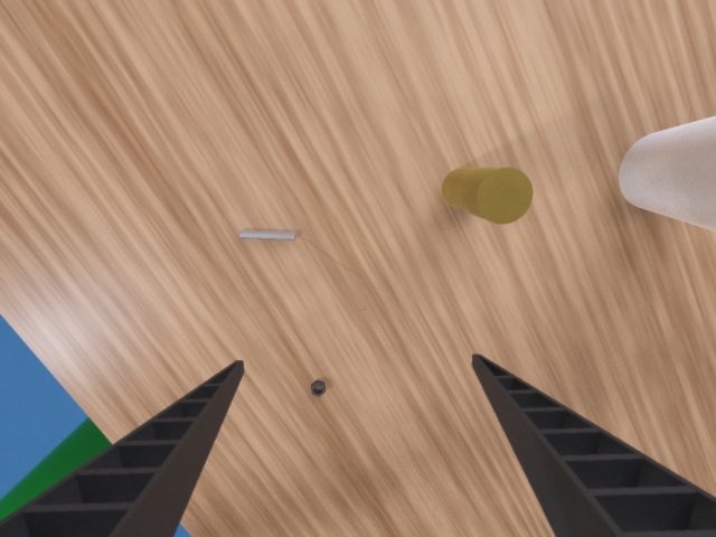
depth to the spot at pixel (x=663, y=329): 0.264 metres.
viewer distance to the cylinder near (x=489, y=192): 0.170 metres.
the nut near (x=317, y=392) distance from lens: 0.270 metres.
